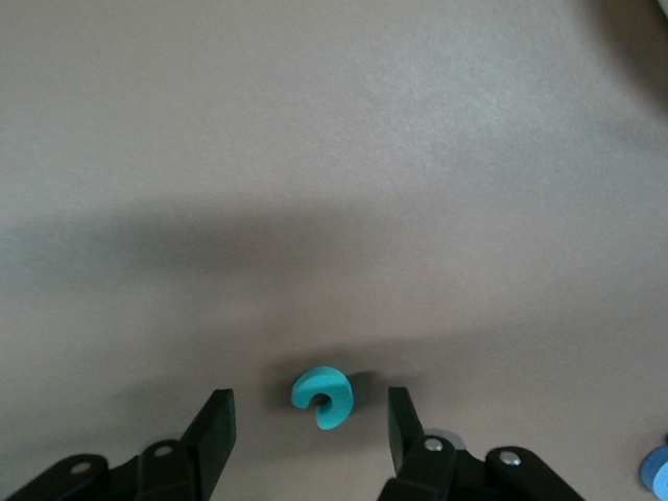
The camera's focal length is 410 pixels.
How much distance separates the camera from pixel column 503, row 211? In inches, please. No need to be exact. 6 inches
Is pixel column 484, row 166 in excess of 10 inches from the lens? nope
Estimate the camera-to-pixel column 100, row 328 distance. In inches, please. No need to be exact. 7 inches
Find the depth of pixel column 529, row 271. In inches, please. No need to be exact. 7 inches
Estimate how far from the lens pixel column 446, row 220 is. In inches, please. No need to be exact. 6 inches
